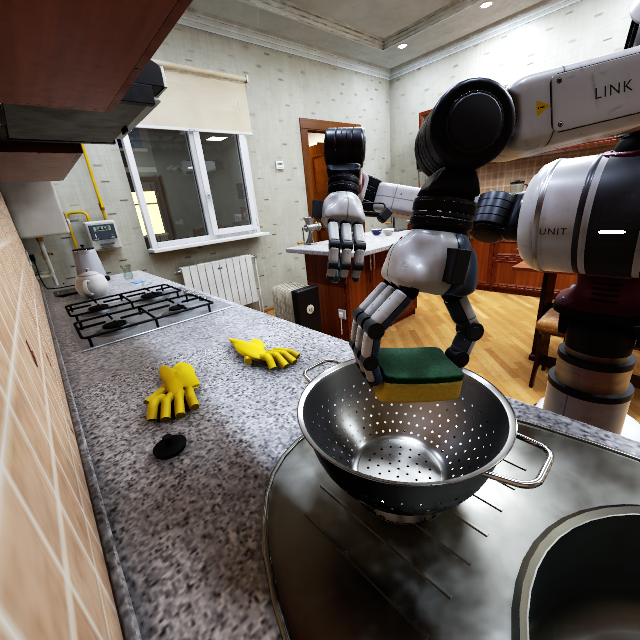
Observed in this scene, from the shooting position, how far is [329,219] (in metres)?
0.56

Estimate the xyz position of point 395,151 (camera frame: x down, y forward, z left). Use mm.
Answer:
(-2642, 4943, -1184)

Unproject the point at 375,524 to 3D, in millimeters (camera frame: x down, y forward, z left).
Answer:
(234, 361, -64)

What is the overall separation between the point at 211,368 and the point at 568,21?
189.10 inches

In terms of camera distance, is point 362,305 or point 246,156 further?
point 246,156

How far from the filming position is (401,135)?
4794mm

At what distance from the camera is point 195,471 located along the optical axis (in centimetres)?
46.2

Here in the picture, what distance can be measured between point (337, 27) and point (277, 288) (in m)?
3.04

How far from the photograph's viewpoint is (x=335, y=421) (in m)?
0.45

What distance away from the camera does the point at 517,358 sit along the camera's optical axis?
7.856 feet

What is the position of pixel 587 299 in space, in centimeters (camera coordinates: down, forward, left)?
(-4.4, 67.6, -57.4)

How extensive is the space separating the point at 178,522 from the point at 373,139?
5.32 metres

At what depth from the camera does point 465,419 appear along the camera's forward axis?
0.41 metres

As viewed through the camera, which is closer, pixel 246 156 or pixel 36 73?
pixel 36 73

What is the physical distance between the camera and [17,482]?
0.17 meters

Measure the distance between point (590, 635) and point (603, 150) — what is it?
4.42 meters

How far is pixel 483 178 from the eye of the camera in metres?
4.14

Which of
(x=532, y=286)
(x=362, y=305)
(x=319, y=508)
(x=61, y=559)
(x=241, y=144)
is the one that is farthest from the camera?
(x=532, y=286)

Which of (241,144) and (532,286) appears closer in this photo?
(241,144)

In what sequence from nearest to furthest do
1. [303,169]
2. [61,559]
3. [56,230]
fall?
[61,559]
[56,230]
[303,169]

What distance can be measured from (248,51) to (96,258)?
278.0 centimetres

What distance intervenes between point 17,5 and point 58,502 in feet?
2.00

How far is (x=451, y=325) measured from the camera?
309.1 cm
